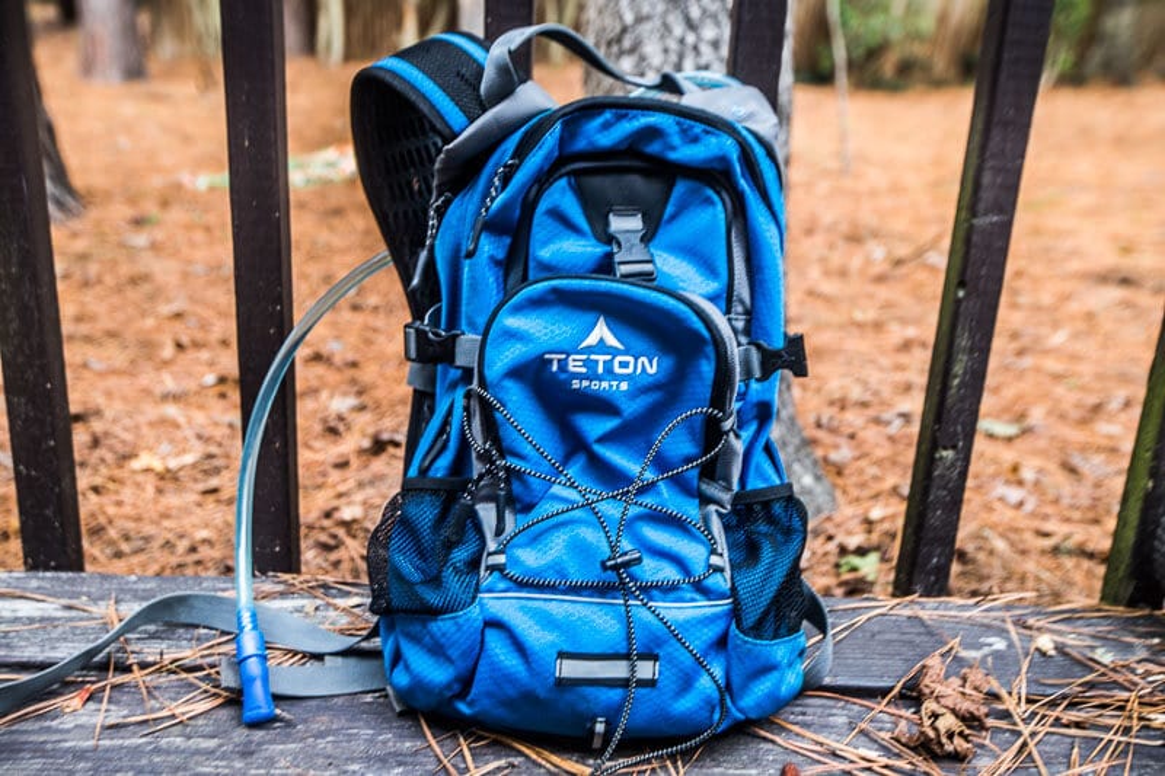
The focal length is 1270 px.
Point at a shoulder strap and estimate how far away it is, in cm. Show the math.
Location: (409, 155)
Opposite edges: (407, 463), (421, 41)
Apparent span = √((421 - 407)² + (463 - 41)²) = 422 px
True span ≈ 28.6 cm
Distance = focal length × true span / apparent span = 1270 × 28.6 / 422 = 86.1 cm
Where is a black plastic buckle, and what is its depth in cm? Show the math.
Location: (629, 245)
Opposite edges: (619, 208), (641, 280)
Apparent span = √((641 - 619)² + (280 - 208)²) = 75 px
True span ≈ 4.7 cm
Distance = focal length × true span / apparent span = 1270 × 4.7 / 75 = 79.6 cm
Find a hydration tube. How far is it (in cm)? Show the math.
Location: (248, 504)
Opposite edges: (243, 722), (348, 272)
Apparent span = √((348 - 243)² + (722 - 272)²) = 462 px
True span ≈ 31.2 cm
Distance = focal length × true span / apparent span = 1270 × 31.2 / 462 = 85.8 cm
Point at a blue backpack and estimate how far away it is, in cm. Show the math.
Location: (599, 415)
Opposite edges: (593, 54), (605, 759)
Apparent span = √((605 - 593)² + (759 - 54)²) = 705 px
True span ≈ 44.3 cm
Distance = focal length × true span / apparent span = 1270 × 44.3 / 705 = 79.8 cm
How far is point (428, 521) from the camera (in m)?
0.799
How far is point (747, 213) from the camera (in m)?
0.817
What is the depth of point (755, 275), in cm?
82.5
